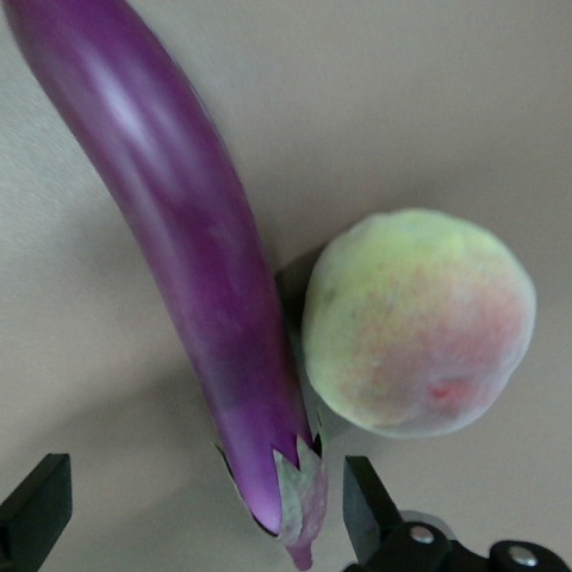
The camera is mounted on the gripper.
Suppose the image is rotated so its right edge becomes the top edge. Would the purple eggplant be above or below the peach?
below
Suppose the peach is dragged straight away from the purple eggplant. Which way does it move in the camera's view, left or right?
right
